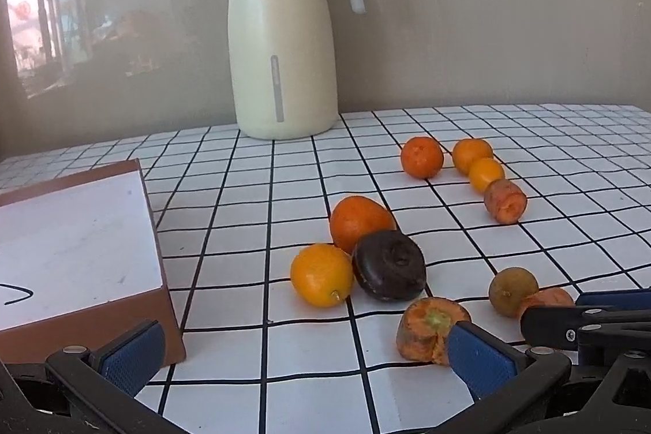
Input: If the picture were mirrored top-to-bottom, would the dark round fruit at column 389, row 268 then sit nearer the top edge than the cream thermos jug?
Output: yes
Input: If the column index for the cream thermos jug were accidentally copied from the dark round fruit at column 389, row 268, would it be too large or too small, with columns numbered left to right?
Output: too large
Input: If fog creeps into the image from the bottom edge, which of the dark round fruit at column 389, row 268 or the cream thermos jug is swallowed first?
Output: the dark round fruit
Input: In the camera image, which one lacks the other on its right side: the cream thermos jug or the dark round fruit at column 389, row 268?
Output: the dark round fruit
